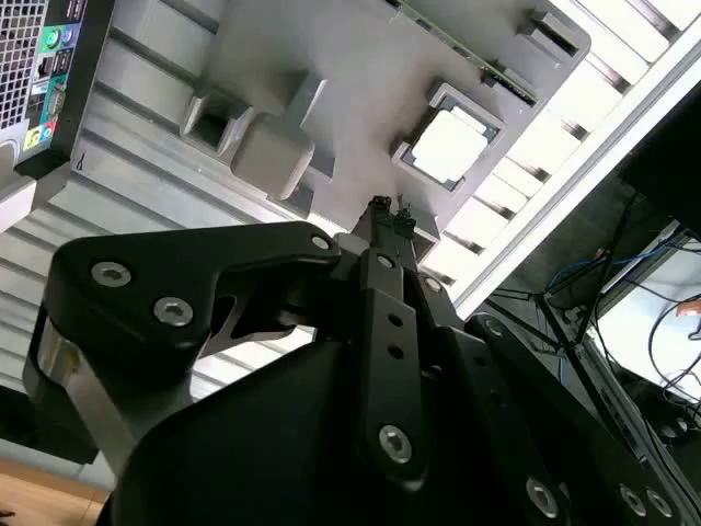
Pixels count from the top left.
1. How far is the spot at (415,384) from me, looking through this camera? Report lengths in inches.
Maybe 3 inches.
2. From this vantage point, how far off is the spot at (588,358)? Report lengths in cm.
It's about 124 centimetres away.
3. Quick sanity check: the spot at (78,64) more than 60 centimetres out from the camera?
No
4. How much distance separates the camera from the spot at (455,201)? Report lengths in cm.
About 35 centimetres.
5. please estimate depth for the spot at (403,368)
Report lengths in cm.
The spot at (403,368) sits about 8 centimetres away.
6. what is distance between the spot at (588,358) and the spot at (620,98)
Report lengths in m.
It comes to 1.12 metres.
